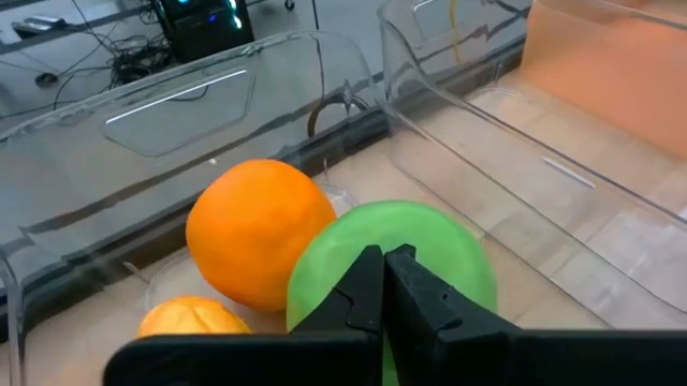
Query: What's the distance from my viewpoint to the spot at pixel column 44, row 283 in centimeters? A rough figure will do.
Result: 20 centimetres
Query: What's the distance from my viewpoint to the spot at pixel column 652, row 123 in centimeters? A rough figure will do.
Result: 27 centimetres
Query: What's the distance from my viewpoint to the spot at pixel column 369, row 314 in centimeters? A rough figure will do.
Result: 6 centimetres
Query: What's the distance from my viewpoint to the spot at pixel column 17, row 118 in centimeters? A rough figure will do.
Result: 182 centimetres
Query: What's the distance from my viewpoint to the spot at pixel column 229, row 36 in centimeters? A rough figure will do.
Result: 207 centimetres
Query: What's the distance from my viewpoint to the spot at pixel column 141, row 38 in centimeters? A rough figure will do.
Result: 220 centimetres
Query: depth of the spot at pixel column 91, row 351
Use centimeters. A rough figure will do.
Result: 19 centimetres
